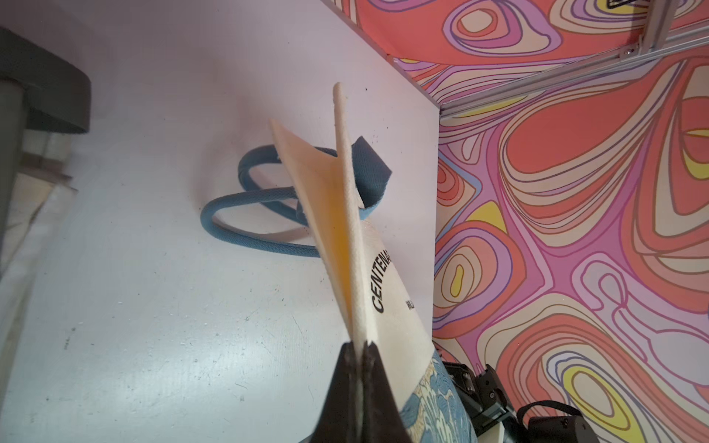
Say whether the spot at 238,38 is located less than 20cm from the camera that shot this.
No

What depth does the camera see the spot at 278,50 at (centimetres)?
Around 37.9cm

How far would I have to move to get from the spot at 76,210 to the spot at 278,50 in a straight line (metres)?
Around 0.311m

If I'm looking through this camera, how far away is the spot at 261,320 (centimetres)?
Around 35.7cm

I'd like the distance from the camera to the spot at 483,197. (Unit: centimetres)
Around 74.1cm

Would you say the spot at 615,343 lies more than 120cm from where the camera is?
No

